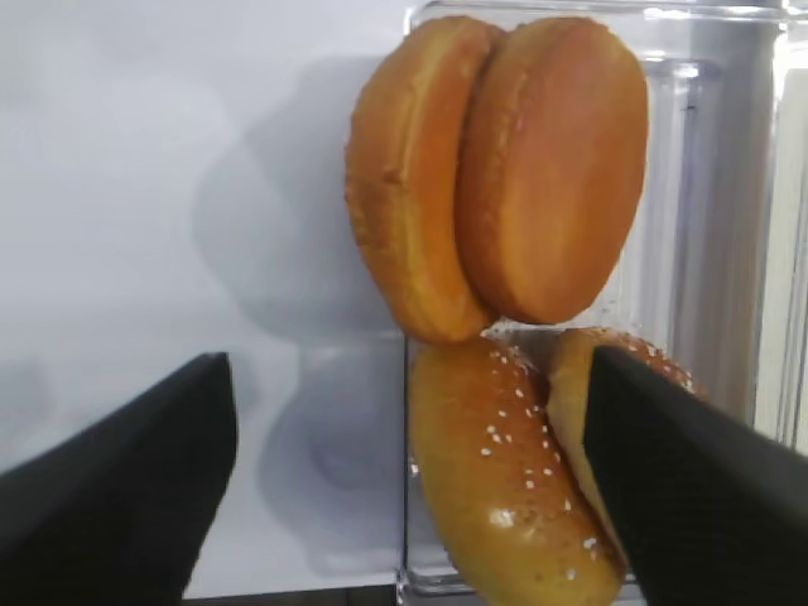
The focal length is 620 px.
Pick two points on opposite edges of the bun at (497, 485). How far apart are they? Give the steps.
Actual size ≈ 4.0 cm
Edge pixels: (433, 513), (561, 458)
Size in the image = √((561 - 433)² + (513 - 458)²) = 139 px
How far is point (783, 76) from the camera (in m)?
0.24
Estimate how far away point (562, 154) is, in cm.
17.7
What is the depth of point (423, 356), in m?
0.20
